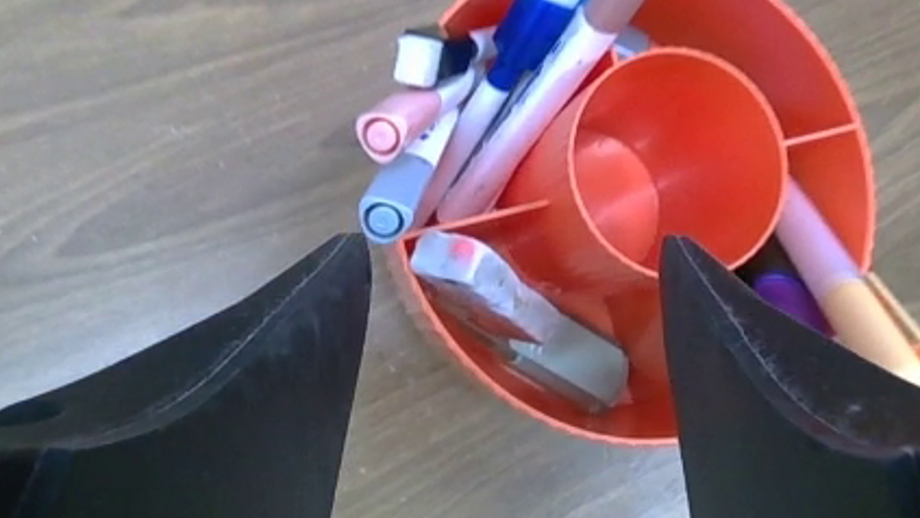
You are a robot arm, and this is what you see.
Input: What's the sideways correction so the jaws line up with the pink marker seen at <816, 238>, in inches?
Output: 3.4 in right, roughly.
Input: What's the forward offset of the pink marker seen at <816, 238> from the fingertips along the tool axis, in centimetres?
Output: About 5.9 cm.
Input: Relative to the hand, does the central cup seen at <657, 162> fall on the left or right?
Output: Hmm, right.
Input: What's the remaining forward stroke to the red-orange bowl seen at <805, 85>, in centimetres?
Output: Something like 11.6 cm.
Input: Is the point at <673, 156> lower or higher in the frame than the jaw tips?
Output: The point at <673, 156> is higher in the frame.
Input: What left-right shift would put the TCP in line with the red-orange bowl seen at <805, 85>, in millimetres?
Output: 92 mm right, more or less.
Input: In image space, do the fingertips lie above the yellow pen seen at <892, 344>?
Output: Yes.
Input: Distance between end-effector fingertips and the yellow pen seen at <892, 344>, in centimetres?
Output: 10.9 cm.
